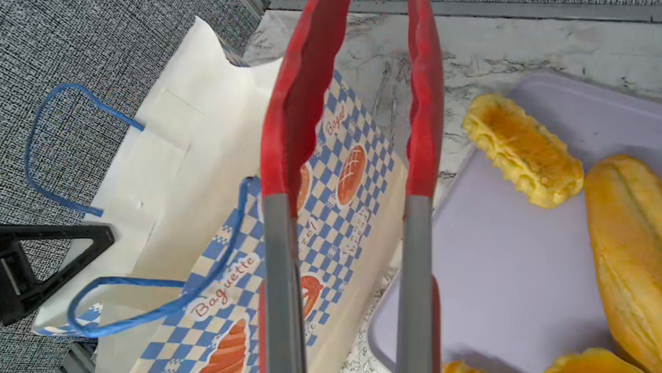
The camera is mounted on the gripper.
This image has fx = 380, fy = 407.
In the photo, the yellow pastry located at [535, 163] appears, relative to the crusty pastry located at [637, 229], more to the left.
Toward the yellow pastry located at [535, 163], the crusty pastry located at [637, 229] must move in the image in this vertical direction: up.
